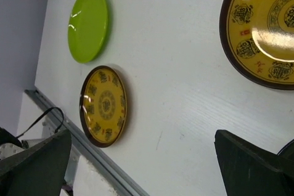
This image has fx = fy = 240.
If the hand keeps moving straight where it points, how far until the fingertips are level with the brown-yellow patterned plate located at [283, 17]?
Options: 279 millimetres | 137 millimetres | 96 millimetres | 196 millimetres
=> 137 millimetres
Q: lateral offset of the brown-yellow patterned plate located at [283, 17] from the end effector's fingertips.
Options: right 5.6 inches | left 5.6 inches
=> right 5.6 inches
